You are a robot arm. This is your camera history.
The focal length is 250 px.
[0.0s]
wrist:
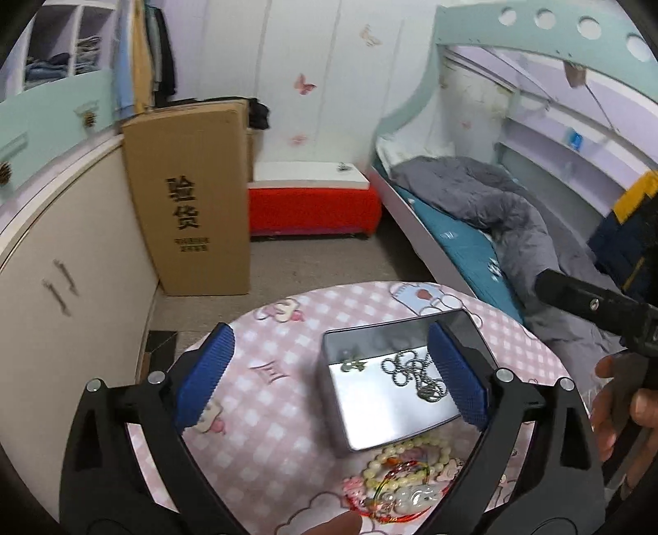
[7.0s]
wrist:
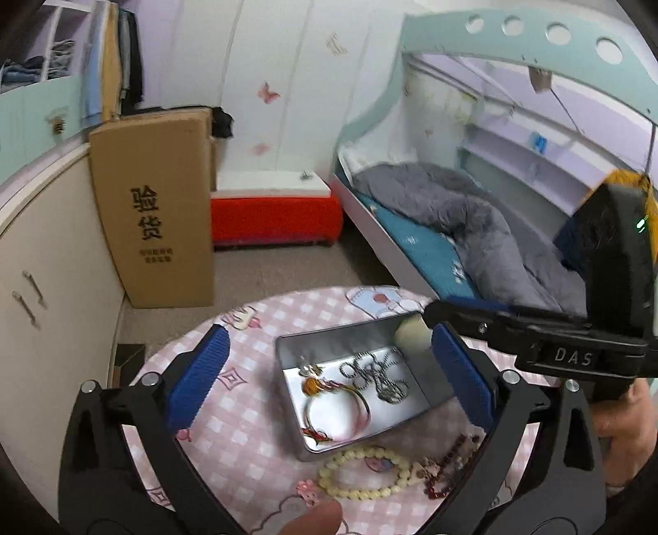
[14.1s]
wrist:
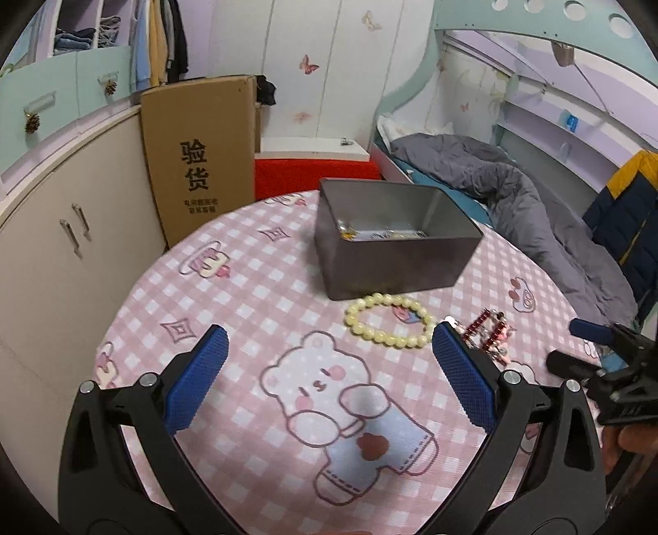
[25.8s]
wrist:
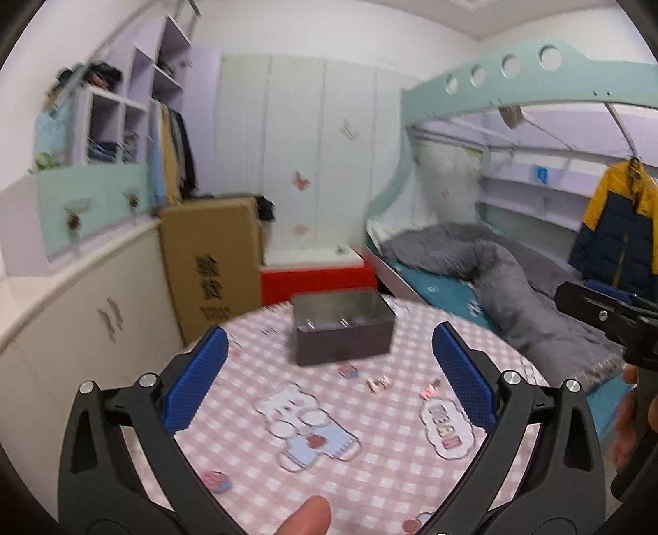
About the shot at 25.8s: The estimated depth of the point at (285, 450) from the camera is 20.3cm.
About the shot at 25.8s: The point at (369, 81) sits 158.4cm from the camera.
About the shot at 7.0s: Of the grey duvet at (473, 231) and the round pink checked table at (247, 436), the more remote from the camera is the grey duvet.
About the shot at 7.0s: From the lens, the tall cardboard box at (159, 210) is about 74.6cm away.
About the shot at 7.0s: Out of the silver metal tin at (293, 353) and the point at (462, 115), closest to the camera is the silver metal tin at (293, 353).
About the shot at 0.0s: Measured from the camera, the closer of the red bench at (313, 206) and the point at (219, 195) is the point at (219, 195).
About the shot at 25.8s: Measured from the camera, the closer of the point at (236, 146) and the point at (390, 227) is the point at (236, 146).
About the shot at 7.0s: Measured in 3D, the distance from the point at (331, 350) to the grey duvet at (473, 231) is 104.1cm.
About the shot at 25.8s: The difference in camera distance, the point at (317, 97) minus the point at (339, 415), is 130.0cm.
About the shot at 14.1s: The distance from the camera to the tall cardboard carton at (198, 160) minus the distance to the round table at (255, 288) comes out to 62.9cm.
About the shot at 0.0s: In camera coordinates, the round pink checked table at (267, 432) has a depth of 17.0cm.
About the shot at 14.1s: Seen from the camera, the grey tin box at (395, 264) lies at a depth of 20.0cm.
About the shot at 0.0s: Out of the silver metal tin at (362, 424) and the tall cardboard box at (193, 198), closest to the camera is the silver metal tin.
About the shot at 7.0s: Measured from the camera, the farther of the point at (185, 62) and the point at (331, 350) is the point at (185, 62).
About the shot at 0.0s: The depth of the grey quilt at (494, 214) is 99.8cm.
